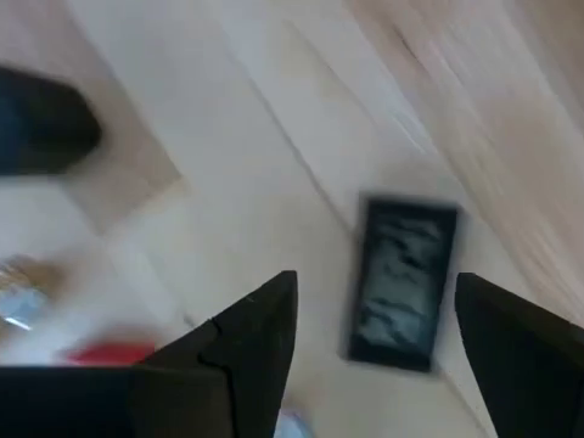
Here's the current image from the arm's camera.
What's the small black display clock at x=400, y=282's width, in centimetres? 3.0 centimetres
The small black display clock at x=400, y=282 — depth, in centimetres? About 14.0 centimetres from the camera.
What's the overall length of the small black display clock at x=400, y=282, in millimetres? It's 61 millimetres long.
